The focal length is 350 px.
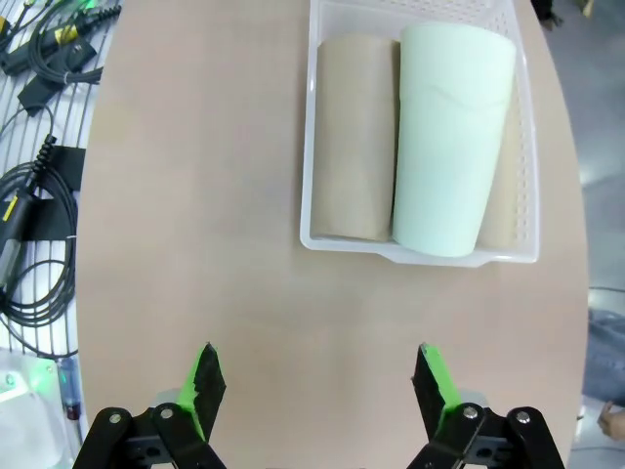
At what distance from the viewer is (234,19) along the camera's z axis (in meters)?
0.322

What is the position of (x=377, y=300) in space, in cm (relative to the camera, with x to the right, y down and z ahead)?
(5.9, 4.8, 32.0)

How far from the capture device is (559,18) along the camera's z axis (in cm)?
153.1

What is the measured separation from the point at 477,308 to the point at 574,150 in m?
0.271

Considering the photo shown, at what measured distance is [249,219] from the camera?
1.014ft

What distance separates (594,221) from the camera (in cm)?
141.3

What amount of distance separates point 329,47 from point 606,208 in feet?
6.463

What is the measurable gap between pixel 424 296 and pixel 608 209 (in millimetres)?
1880

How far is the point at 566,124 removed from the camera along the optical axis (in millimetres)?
378

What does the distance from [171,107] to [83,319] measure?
0.715 feet

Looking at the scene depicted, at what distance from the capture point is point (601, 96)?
152.1 cm

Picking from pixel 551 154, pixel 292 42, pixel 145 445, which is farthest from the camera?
pixel 551 154

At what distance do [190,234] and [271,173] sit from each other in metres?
0.091

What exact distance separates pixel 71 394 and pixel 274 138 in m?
0.437

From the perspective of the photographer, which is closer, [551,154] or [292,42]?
[292,42]

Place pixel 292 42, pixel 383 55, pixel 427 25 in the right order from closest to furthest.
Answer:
pixel 427 25 < pixel 383 55 < pixel 292 42

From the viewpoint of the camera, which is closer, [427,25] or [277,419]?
[427,25]

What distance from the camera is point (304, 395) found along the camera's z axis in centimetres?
30.4

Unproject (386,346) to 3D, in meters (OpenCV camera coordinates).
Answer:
(0.068, 0.092, 0.318)

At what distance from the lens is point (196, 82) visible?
0.311 m

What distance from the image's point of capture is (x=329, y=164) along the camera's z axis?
0.257 meters

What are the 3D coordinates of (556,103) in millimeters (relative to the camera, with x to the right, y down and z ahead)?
(333, -199, 378)

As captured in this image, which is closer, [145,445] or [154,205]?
[145,445]
